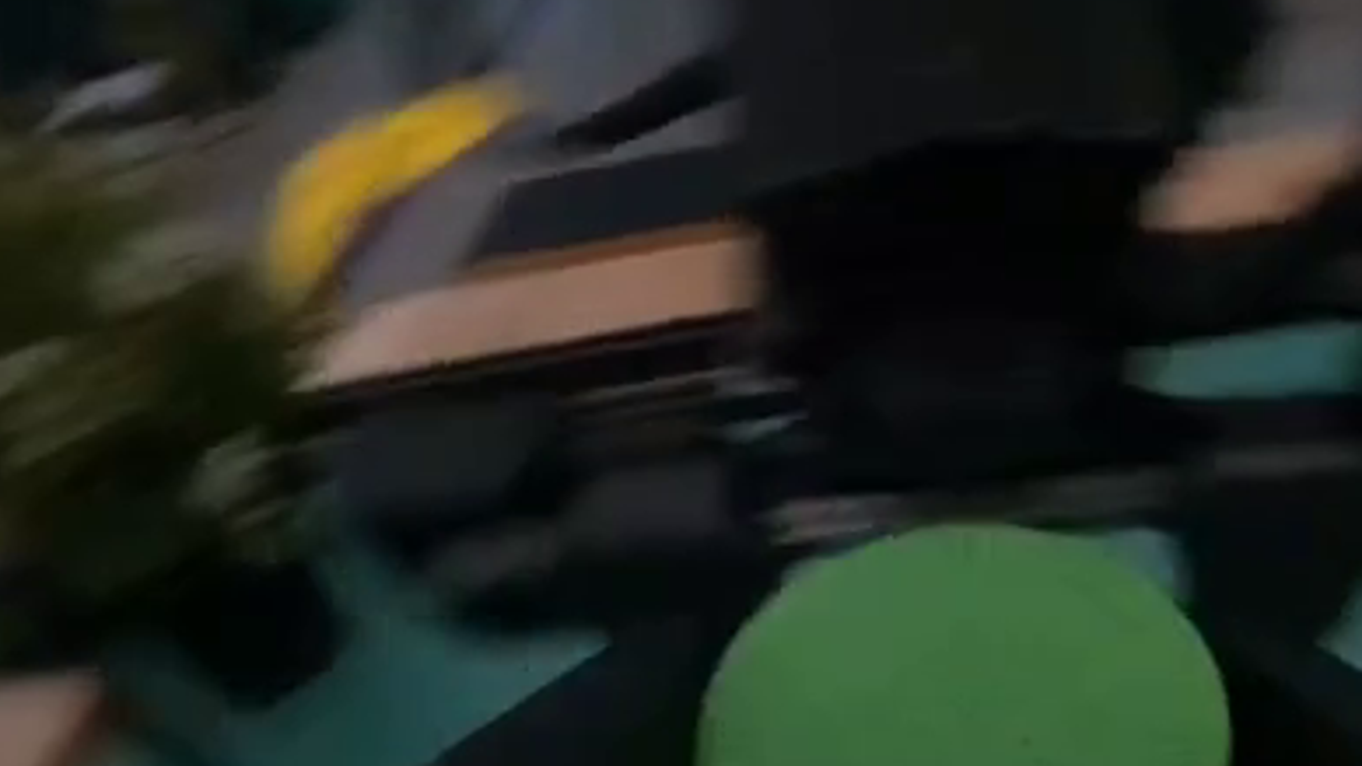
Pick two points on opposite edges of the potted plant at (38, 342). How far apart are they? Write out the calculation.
Physical size ≈ 14.4 cm
Opposite edges: (19, 640), (52, 147)
Apparent size = √((52 - 19)² + (640 - 147)²) = 494 px
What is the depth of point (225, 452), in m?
0.336
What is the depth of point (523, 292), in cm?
60.6
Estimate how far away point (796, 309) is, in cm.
15.4
